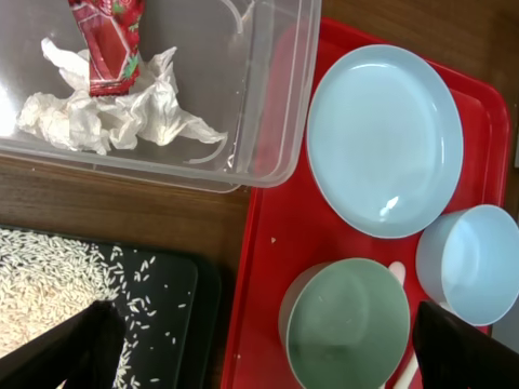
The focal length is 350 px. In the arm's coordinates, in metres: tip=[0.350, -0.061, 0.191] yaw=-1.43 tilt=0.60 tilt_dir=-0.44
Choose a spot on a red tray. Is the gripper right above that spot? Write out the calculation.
Red tray: at (297, 237)
Going straight down, the gripper lands at: (180, 244)
Error right in the image ≈ 0.105 m
Error up in the image ≈ 0.004 m
Image right, in the arm's axes = (cos(yaw), sin(yaw)) = (cos(-1.43), sin(-1.43)) = (0.140, -0.990)
Image up, in the arm's axes = (-sin(yaw), cos(yaw)) = (0.990, 0.140)
Move = error right × image right + error up × image up = 0.105 × (0.140, -0.990) + 0.004 × (0.990, 0.140) = (0.019, -0.103) m
New position = tip + move = (0.350, -0.061) + (0.019, -0.103) = (0.369, -0.164) m
Distance to move = √(0.019² + (-0.103)²) = 0.105 m
Lined up (within 0.02 m)? 0.105 ≥ 0.02, so no
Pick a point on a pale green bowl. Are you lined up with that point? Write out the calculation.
Pale green bowl: at (344, 322)
Going straight down, the gripper lands at: (180, 244)
Error right in the image ≈ 0.154 m
Error up in the image ≈ -0.077 m
Image right, in the arm's axes = (cos(yaw), sin(yaw)) = (cos(-1.43), sin(-1.43)) = (0.140, -0.990)
Image up, in the arm's axes = (-sin(yaw), cos(yaw)) = (0.990, 0.140)
Move = error right × image right + error up × image up = 0.154 × (0.140, -0.990) + (-0.077) × (0.990, 0.140) = (-0.055, -0.163) m
New position = tip + move = (0.350, -0.061) + (-0.055, -0.163) = (0.295, -0.224) m
Distance to move = √((-0.055)² + (-0.163)²) = 0.172 m
Lined up (within 0.02 m)? 0.172 ≥ 0.02, so no
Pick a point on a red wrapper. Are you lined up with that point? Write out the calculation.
Red wrapper: at (108, 17)
Going straight down, the gripper lands at: (180, 244)
Error right in the image ≈ -0.055 m
Error up in the image ≈ 0.155 m
Image right, in the arm's axes = (cos(yaw), sin(yaw)) = (cos(-1.43), sin(-1.43)) = (0.140, -0.990)
Image up, in the arm's axes = (-sin(yaw), cos(yaw)) = (0.990, 0.140)
Move = error right × image right + error up × image up = -0.055 × (0.140, -0.990) + 0.155 × (0.990, 0.140) = (0.146, 0.076) m
New position = tip + move = (0.350, -0.061) + (0.146, 0.076) = (0.496, 0.015) m
Distance to move = √(0.146² + 0.076²) = 0.165 m
Lined up (within 0.02 m)? 0.165 ≥ 0.02, so no
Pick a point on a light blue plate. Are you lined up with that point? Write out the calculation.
Light blue plate: at (384, 130)
Going straight down, the gripper lands at: (180, 244)
Error right in the image ≈ 0.198 m
Error up in the image ≈ 0.111 m
Image right, in the arm's axes = (cos(yaw), sin(yaw)) = (cos(-1.43), sin(-1.43)) = (0.140, -0.990)
Image up, in the arm's axes = (-sin(yaw), cos(yaw)) = (0.990, 0.140)
Move = error right × image right + error up × image up = 0.198 × (0.140, -0.990) + 0.111 × (0.990, 0.140) = (0.138, -0.180) m
New position = tip + move = (0.350, -0.061) + (0.138, -0.180) = (0.488, -0.241) m
Distance to move = √(0.138² + (-0.180)²) = 0.227 m
Lined up (within 0.02 m)? 0.227 ≥ 0.02, so no
